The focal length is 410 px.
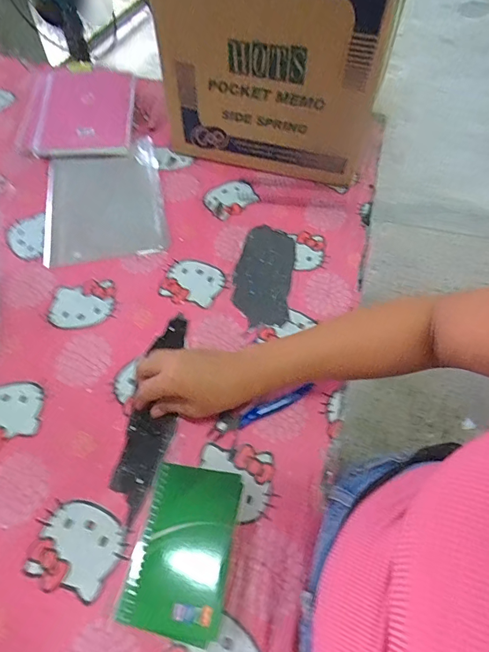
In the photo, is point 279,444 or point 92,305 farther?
point 92,305

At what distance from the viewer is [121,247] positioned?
569 millimetres

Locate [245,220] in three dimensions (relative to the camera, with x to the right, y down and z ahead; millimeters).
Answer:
(1, -154, 594)

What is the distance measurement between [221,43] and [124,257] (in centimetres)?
30.1

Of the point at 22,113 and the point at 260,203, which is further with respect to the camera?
the point at 22,113

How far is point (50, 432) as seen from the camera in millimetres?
428

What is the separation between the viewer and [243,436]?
42.7 cm

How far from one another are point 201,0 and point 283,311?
38.7cm

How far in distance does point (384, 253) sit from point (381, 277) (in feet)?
0.372

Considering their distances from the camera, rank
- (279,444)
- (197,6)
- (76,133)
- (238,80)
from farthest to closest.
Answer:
1. (76,133)
2. (238,80)
3. (197,6)
4. (279,444)

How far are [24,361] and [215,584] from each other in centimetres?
31.9

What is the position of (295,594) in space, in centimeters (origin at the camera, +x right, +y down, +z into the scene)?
(4.4, 23.0, 34.9)

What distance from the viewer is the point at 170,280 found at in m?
0.539

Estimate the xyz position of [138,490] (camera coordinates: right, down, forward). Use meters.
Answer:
(-0.104, 0.162, 0.399)

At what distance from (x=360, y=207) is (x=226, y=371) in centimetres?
36.7

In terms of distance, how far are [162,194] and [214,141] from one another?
118 millimetres

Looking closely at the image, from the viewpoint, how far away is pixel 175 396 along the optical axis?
39.2cm

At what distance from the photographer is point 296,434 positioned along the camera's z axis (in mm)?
426

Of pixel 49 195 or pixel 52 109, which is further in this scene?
pixel 52 109

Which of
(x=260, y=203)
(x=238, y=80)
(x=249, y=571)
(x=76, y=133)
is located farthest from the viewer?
(x=76, y=133)

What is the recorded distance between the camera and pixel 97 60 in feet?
5.722

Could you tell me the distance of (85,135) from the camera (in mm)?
691

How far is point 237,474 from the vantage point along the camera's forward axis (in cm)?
40.2
